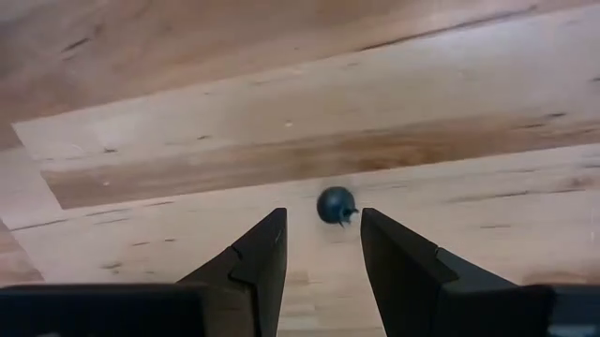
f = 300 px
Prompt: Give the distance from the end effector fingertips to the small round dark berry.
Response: 0.013 m

